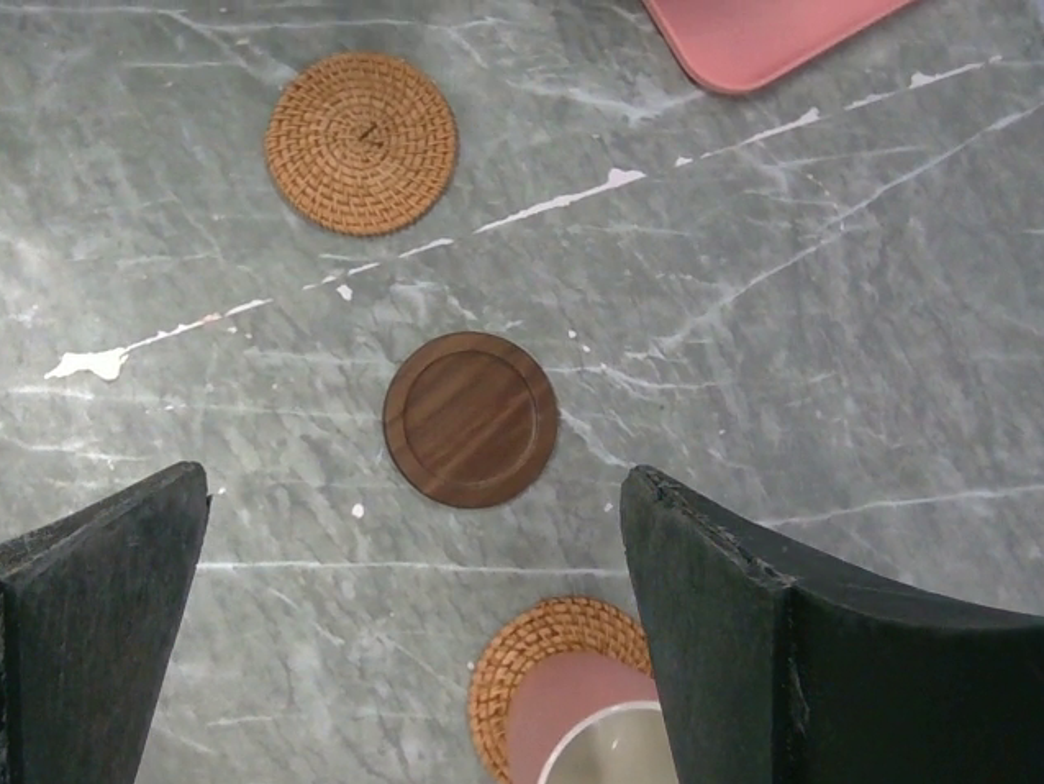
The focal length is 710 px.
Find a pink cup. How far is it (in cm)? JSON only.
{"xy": [584, 722], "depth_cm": 25.8}
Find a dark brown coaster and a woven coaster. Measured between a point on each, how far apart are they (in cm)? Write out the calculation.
Dark brown coaster: pixel (469, 401), depth ≈ 36.7 cm
Woven coaster: pixel (363, 127), depth ≈ 37.3 cm
Gap across the image ≈ 15.4 cm
Depth gap = 37.3 − 36.7 = 0.6 cm
Distance = √(gap across the image² + depth gap²) = √(15.4² + 0.6²) = 15.4 cm
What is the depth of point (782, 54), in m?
0.401
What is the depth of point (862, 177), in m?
0.404
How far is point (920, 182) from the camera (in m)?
0.408
